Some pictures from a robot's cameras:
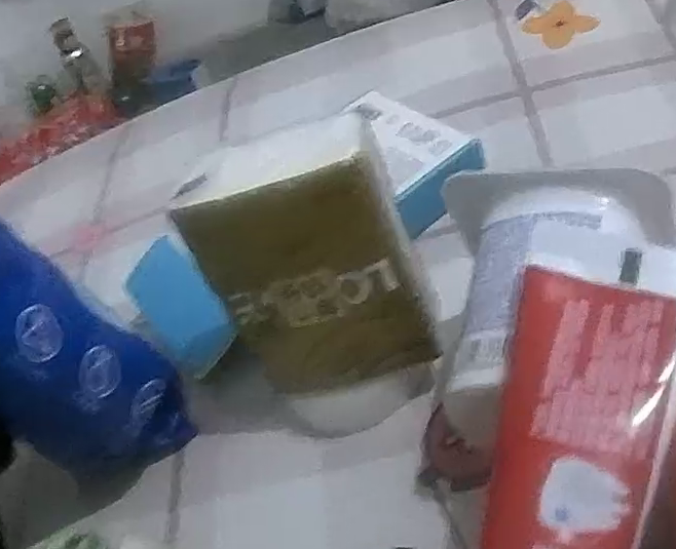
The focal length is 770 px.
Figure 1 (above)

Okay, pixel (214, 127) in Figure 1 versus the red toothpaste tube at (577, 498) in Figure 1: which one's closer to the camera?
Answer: the red toothpaste tube at (577, 498) in Figure 1
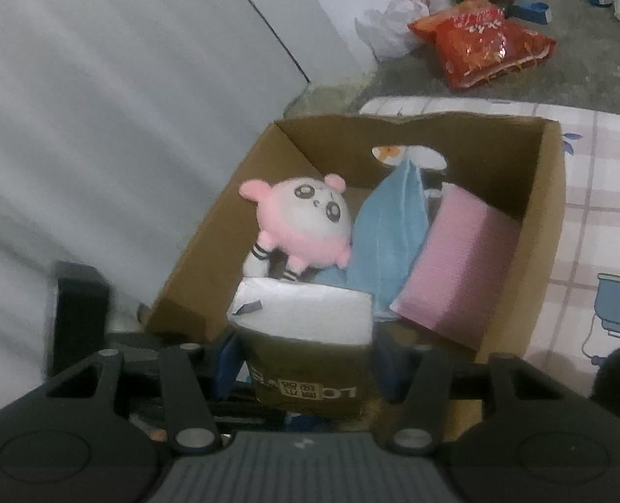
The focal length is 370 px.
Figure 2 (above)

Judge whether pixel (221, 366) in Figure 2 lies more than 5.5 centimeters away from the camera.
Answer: yep
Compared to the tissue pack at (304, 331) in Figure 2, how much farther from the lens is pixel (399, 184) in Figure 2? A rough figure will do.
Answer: 19 centimeters
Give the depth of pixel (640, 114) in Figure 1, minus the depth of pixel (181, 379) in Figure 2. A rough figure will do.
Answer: 20 centimeters
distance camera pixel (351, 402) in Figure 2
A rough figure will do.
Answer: 14 centimeters
